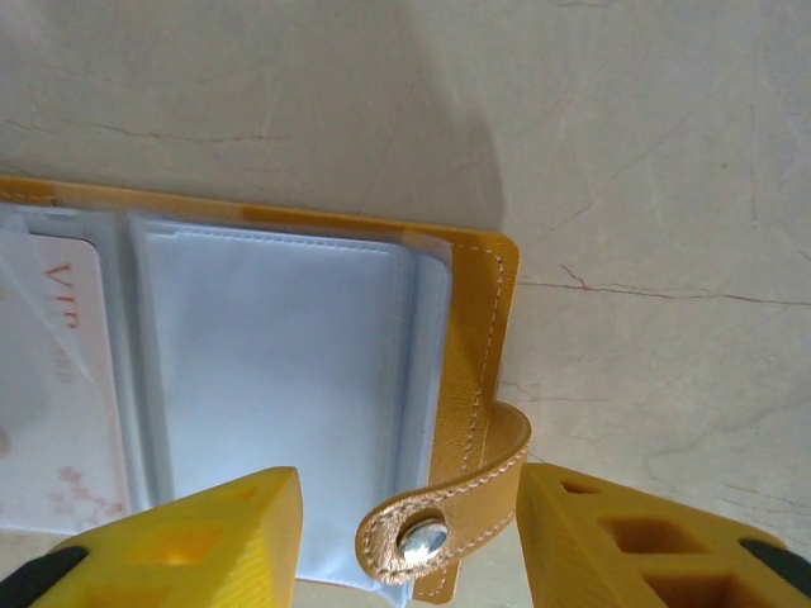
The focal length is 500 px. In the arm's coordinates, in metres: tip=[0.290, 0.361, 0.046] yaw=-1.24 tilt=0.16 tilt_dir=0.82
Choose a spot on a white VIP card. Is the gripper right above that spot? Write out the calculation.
White VIP card: pixel (63, 478)
Spot straight below the gripper: (407, 493)
Gap right in the image ≈ -0.095 m
Gap up in the image ≈ -0.021 m, after correcting for the viewing angle (in raw pixels, the point is above the landing spot)
Image right, in the arm's axes = (cos(yaw), sin(yaw)) = (cos(-1.24), sin(-1.24)) = (0.325, -0.946)
Image up, in the arm's axes = (-sin(yaw), cos(yaw)) = (0.946, 0.325)
Move = gap right × image right + gap up × image up = -0.095 × (0.325, -0.946) + (-0.021) × (0.946, 0.325) = (-0.051, 0.083) m
New position = tip + move = (0.290, 0.361) + (-0.051, 0.083) = (0.239, 0.444) m
Distance to move = √((-0.051)² + 0.083²) = 0.097 m
Lined up (within 0.02 m)? 0.097 ≥ 0.02, so no
